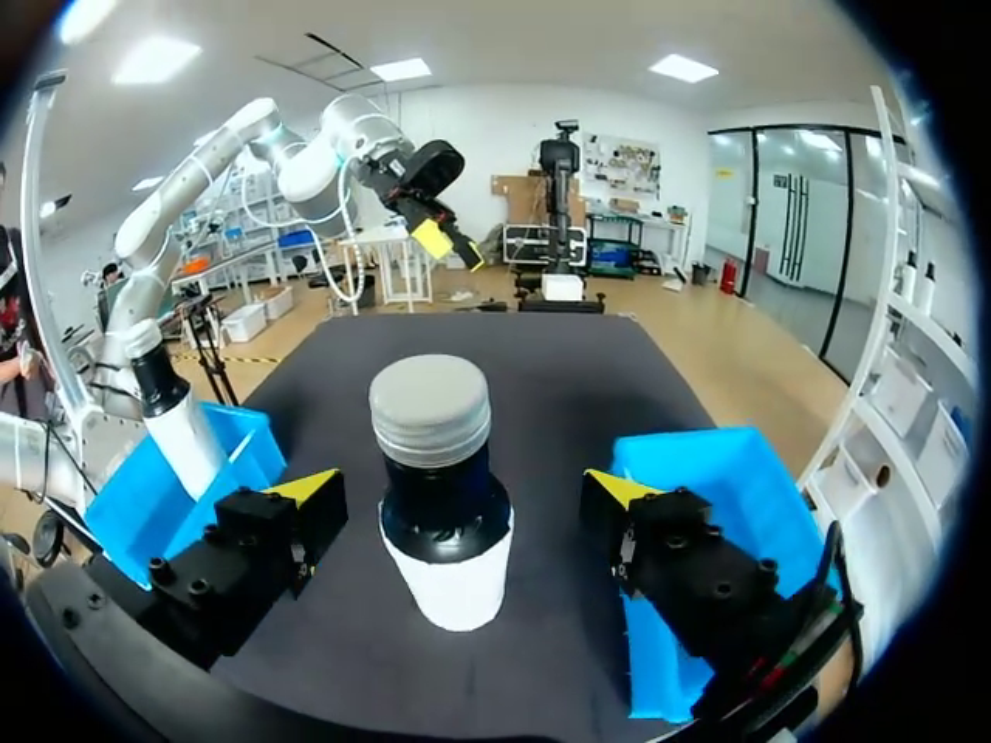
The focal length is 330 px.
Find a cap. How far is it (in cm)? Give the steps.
Position in the image: (428, 401)
Edge pixels: (371, 419), (488, 404)
Size in the image = sqrt((488 - 371)^2 + (419 - 404)^2) = 118 px
Real size: about 3.7 cm
Depth = focal length * real size / size in the image = 330 * 3.7 / 118 = 10.3 cm
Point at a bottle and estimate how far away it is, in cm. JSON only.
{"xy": [445, 511], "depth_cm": 11.0}
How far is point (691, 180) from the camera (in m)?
3.405
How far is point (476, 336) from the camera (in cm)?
58.5
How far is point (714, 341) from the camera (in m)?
2.203
